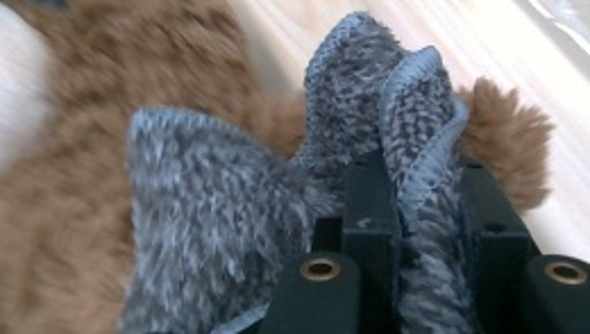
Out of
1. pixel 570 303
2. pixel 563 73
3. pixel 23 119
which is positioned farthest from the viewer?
pixel 563 73

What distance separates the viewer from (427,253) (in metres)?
0.077

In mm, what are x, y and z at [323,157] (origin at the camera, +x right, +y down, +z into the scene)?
(6, -2, 106)

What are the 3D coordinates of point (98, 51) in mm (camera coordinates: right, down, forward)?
(-55, -33, 149)

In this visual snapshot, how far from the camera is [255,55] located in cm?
25.5

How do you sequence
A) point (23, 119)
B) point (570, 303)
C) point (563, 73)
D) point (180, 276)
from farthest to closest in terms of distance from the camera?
point (563, 73) > point (23, 119) > point (180, 276) > point (570, 303)

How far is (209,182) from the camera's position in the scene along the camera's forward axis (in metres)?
0.096

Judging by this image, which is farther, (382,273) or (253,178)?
(253,178)

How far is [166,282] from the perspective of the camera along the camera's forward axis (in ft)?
0.285

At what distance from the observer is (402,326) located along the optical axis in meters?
0.074

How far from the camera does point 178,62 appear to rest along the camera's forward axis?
0.155 meters

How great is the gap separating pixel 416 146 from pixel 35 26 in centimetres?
11.5

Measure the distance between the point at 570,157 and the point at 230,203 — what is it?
0.185 metres

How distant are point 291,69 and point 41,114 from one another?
0.129 meters

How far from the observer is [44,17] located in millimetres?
146

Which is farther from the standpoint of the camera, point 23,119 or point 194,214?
point 23,119

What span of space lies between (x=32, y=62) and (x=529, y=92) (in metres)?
0.207

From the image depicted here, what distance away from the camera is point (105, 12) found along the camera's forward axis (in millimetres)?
151

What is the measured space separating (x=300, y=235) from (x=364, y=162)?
0.060 ft

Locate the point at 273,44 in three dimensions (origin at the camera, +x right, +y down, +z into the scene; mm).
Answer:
(-10, -63, 257)

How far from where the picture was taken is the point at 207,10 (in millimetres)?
160

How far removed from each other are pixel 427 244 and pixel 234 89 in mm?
96

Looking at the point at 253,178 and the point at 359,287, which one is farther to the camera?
the point at 253,178
